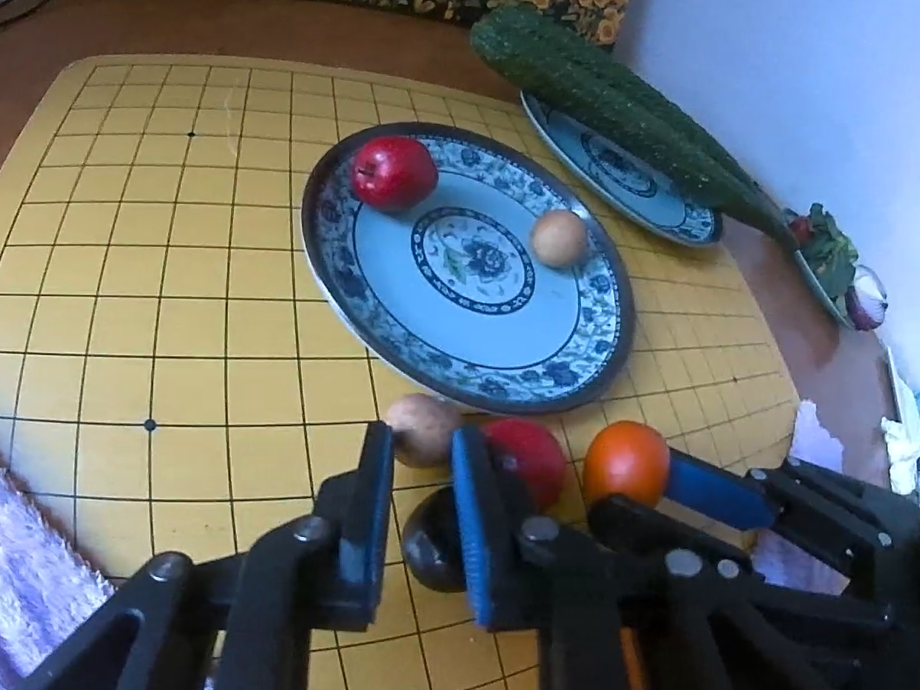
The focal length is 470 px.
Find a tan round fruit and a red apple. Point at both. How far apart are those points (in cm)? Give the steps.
Tan round fruit: pixel (421, 421), depth ≈ 12.8 cm
Red apple: pixel (391, 169), depth ≈ 17.1 cm
Difference in the image plane ≈ 8.5 cm
Depth difference = 17.1 - 12.8 = 4.3 cm
Distance = sqrt(difference in the image plane^2 + depth difference^2) = sqrt(8.5^2 + 4.3^2) = 9.5 cm
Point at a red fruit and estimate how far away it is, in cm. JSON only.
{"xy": [523, 442], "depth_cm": 13.1}
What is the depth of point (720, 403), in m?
0.209
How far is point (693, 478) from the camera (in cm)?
13.8
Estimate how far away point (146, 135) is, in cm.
17.6
